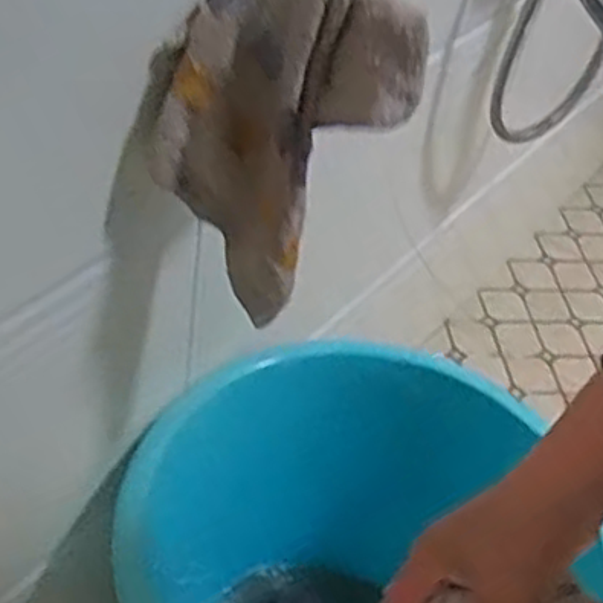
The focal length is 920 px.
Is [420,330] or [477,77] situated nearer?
[477,77]

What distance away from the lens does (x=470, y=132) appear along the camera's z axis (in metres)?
1.04

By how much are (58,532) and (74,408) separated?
13.9cm

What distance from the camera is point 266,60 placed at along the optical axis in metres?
0.52

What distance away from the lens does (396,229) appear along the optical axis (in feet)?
3.39

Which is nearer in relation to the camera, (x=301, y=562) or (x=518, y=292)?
(x=301, y=562)

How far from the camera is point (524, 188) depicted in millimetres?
1591

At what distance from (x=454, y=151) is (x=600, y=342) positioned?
501 mm

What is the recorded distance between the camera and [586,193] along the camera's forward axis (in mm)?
1671

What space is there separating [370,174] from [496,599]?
0.50 m

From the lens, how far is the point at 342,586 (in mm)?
1039

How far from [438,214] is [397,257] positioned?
0.276ft

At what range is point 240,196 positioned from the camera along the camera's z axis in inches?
22.45

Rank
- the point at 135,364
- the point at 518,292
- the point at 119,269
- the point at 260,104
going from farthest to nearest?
the point at 518,292
the point at 135,364
the point at 119,269
the point at 260,104

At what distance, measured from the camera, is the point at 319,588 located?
1030mm

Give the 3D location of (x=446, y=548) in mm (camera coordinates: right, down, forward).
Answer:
(74, 126, 480)

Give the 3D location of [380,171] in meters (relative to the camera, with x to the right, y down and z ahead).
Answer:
(0.079, -0.129, 0.904)

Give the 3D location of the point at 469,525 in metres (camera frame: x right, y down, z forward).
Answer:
(0.086, 0.114, 0.478)

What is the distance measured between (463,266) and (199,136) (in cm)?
110.7

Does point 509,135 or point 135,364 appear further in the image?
point 509,135

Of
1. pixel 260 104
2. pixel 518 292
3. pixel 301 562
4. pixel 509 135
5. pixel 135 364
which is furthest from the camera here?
pixel 518 292

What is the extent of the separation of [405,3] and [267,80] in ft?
0.33

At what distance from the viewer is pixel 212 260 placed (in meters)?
0.71
